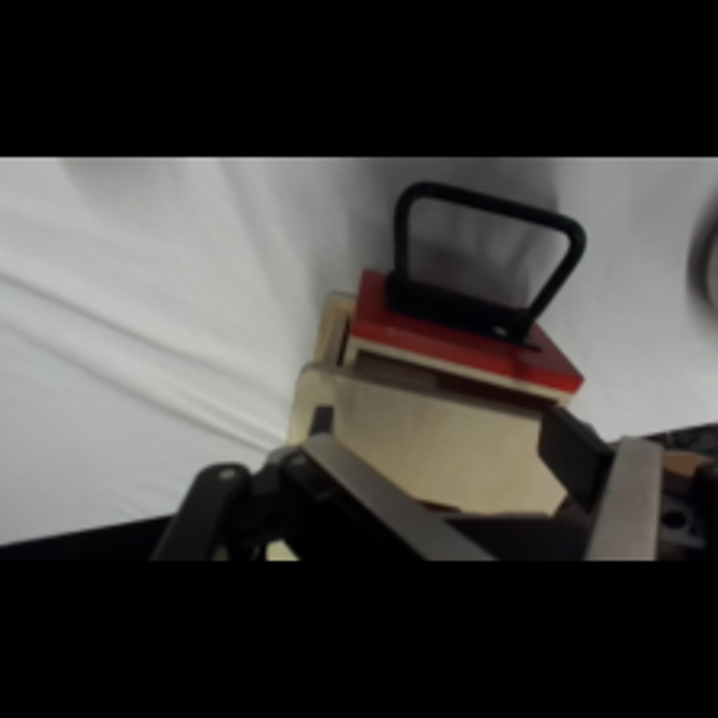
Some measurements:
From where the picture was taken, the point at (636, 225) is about twenty-four centimetres away.
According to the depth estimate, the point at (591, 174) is twenty-two centimetres from the camera.
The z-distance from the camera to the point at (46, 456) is thirty-seven centimetres.
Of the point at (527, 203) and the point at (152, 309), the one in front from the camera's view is the point at (527, 203).
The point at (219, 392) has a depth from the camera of thirty-two centimetres.
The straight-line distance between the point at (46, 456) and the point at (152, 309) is twenty-one centimetres.
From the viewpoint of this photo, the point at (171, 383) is thirty-two centimetres away.
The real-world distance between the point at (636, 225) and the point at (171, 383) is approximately thirty-five centimetres.
